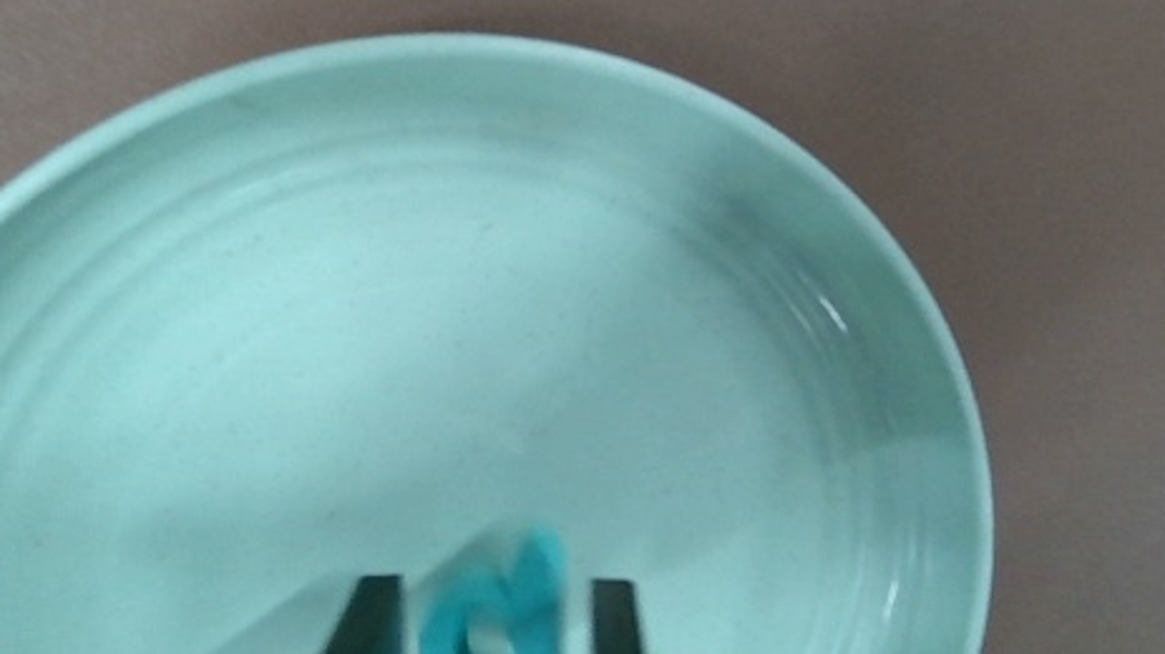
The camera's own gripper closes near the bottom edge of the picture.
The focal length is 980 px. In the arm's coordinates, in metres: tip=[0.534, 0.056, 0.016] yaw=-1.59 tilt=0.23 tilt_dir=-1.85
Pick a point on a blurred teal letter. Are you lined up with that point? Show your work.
Blurred teal letter: at (494, 632)
Spot straight below the gripper: (492, 613)
Offset right in the image ≈ 0.000 m
Offset up in the image ≈ -0.004 m
Image right, in the arm's axes = (cos(yaw), sin(yaw)) = (cos(-1.59), sin(-1.59)) = (-0.019, -1.000)
Image up, in the arm's axes = (-sin(yaw), cos(yaw)) = (1.000, -0.019)
Move = offset right × image right + offset up × image up = 0.000 × (-0.019, -1.000) + (-0.004) × (1.000, -0.019) = (-0.004, 0.000) m
Target = tip + move = (0.534, 0.056) + (-0.004, 0.000) = (0.530, 0.056) m
Length of the move = √((-0.004)² + 0.000²) = 0.004 m
Lined up (within 0.02 m)? 0.004 < 0.02, so yes
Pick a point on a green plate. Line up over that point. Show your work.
Green plate: at (386, 328)
Spot straight below the gripper: (492, 613)
Offset right in the image ≈ -0.016 m
Offset up in the image ≈ 0.052 m
Image right, in the arm's axes = (cos(yaw), sin(yaw)) = (cos(-1.59), sin(-1.59)) = (-0.019, -1.000)
Image up, in the arm's axes = (-sin(yaw), cos(yaw)) = (1.000, -0.019)
Move = offset right × image right + offset up × image up = -0.016 × (-0.019, -1.000) + 0.052 × (1.000, -0.019) = (0.052, 0.015) m
Target = tip + move = (0.534, 0.056) + (0.052, 0.015) = (0.586, 0.071) m
Length of the move = √(0.052² + 0.015²) = 0.054 m
Lined up to begin with (within 0.02 m)? 0.054 ≥ 0.02, so no
